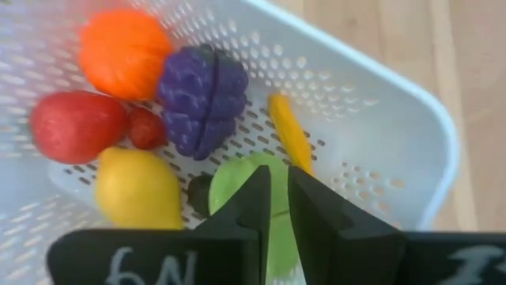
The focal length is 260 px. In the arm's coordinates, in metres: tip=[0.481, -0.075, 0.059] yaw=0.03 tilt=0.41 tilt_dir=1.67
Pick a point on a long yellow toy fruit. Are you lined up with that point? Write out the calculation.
Long yellow toy fruit: pixel (290, 133)
Spot straight below the gripper: (272, 177)
Offset right in the image: about 0.012 m
Offset up in the image: about 0.026 m
Image right, in the arm's axes = (cos(yaw), sin(yaw)) = (cos(0.03), sin(0.03)) = (1.000, 0.030)
Image up, in the arm's axes = (-sin(yaw), cos(yaw)) = (-0.030, 1.000)
Move = offset right * image right + offset up * image up = 0.012 * (1.000, 0.030) + 0.026 * (-0.030, 1.000) = (0.011, 0.026) m
New position = tip + move = (0.481, -0.075) + (0.011, 0.026) = (0.492, -0.049) m
Distance to move = sqrt(0.011^2 + 0.026^2) = 0.028 m
Lined up (within 0.02 m)? 0.028 >= 0.02, so no
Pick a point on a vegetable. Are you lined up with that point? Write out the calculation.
Vegetable: pixel (77, 118)
Spot straight below the gripper: (272, 177)
Offset right in the image: about -0.104 m
Offset up in the image: about 0.031 m
Image right, in the arm's axes = (cos(yaw), sin(yaw)) = (cos(0.03), sin(0.03)) = (1.000, 0.030)
Image up, in the arm's axes = (-sin(yaw), cos(yaw)) = (-0.030, 1.000)
Move = offset right * image right + offset up * image up = -0.104 * (1.000, 0.030) + 0.031 * (-0.030, 1.000) = (-0.105, 0.028) m
New position = tip + move = (0.481, -0.075) + (-0.105, 0.028) = (0.376, -0.047) m
Distance to move = sqrt((-0.105)^2 + 0.028^2) = 0.109 m
Lined up (within 0.02 m)? 0.109 >= 0.02, so no
